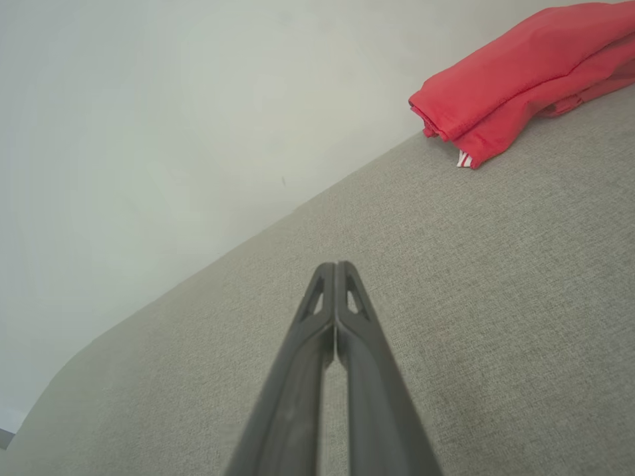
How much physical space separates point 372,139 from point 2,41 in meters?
0.602

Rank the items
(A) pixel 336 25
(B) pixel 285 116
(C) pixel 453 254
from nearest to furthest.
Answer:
(C) pixel 453 254
(A) pixel 336 25
(B) pixel 285 116

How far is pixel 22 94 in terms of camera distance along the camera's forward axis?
0.568 m

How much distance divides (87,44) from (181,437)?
58.6 cm

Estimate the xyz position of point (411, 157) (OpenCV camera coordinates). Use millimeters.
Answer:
(112, -96, 381)

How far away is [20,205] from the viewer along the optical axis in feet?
2.185

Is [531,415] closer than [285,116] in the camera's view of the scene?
Yes

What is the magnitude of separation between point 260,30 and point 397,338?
51.3 cm

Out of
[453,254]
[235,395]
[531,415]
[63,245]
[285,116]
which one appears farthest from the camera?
[63,245]

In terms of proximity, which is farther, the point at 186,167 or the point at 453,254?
the point at 186,167

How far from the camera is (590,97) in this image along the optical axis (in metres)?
0.264

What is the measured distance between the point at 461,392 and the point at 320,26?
54.4 cm

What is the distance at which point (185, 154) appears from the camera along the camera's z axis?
0.615 metres

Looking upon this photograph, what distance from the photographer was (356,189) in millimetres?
406

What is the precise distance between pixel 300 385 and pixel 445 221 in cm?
22.4

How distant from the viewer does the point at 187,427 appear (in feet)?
0.873

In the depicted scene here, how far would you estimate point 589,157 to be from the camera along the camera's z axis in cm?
22.0

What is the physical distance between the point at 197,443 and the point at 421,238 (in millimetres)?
241

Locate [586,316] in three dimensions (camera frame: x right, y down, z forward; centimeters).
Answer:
(13.9, 4.0, 15.0)

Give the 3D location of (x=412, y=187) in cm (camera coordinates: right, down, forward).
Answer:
(9.6, -5.1, 32.4)

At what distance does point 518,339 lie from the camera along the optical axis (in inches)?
6.42

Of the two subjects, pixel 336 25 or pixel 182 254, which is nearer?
pixel 336 25

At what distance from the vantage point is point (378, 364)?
65 mm
